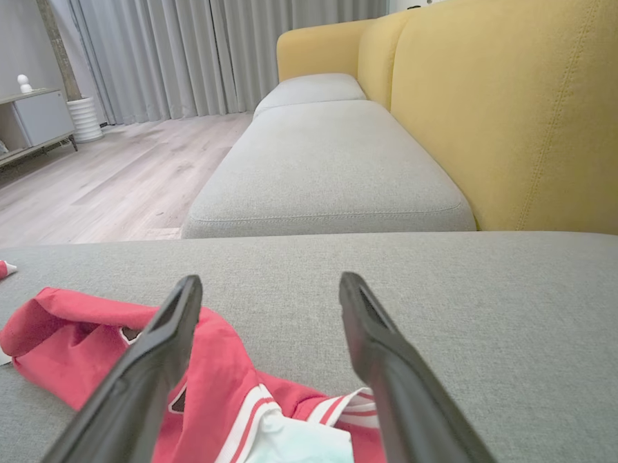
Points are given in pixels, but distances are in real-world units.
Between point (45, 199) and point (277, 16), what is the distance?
2667mm

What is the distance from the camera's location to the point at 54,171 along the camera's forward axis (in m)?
2.26

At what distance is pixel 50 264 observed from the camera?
1.467ft

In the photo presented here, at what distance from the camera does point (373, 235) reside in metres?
0.49

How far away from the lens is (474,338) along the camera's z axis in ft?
0.97

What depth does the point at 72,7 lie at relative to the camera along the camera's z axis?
10.441 feet

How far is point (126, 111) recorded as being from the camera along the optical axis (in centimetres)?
366.9

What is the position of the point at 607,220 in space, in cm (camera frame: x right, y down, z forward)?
(44.3, -1.5, 55.1)

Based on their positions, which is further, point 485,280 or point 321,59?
point 321,59

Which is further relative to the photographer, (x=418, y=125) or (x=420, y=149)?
(x=418, y=125)

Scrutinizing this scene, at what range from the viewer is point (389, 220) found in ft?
2.06

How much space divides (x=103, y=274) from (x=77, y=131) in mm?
3248

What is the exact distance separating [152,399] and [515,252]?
1.481 ft

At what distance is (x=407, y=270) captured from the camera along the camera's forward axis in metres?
0.39

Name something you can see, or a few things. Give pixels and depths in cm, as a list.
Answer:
- yellow backrest (569, 105): 50.7 cm
- garment (64, 340): 25.1 cm

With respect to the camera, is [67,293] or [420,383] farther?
[67,293]

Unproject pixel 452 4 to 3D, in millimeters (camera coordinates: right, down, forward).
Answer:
(373, -595, 974)

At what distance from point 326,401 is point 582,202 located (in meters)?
0.54
